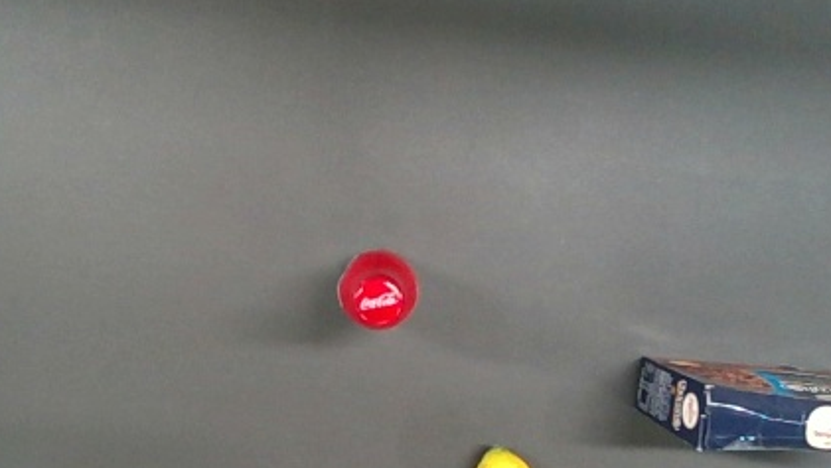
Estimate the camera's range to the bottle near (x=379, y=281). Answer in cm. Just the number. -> 47.5
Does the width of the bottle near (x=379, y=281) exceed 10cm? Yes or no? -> No.
